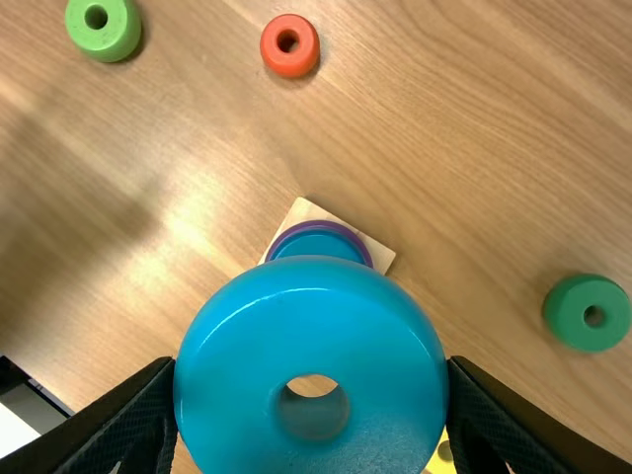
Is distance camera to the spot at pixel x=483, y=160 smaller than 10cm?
no
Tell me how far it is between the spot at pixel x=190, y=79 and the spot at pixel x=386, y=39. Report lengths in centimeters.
15.5
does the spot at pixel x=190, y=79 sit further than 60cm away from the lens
no
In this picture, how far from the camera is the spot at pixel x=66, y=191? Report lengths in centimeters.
30.8
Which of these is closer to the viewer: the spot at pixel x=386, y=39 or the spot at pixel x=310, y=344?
spot at pixel x=310, y=344
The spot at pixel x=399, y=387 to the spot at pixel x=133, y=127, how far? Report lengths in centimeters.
29.6
